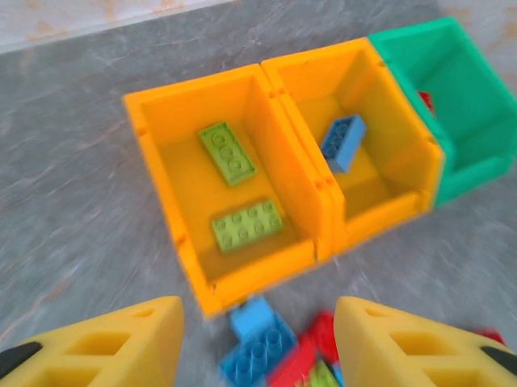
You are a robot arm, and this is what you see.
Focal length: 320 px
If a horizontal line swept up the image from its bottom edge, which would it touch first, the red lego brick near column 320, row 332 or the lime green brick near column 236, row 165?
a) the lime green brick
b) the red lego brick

b

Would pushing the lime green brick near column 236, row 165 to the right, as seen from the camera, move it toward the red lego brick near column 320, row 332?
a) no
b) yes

b

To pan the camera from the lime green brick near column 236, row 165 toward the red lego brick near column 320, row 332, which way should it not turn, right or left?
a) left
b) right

a

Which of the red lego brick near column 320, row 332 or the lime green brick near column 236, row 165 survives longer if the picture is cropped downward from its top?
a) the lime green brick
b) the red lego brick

b

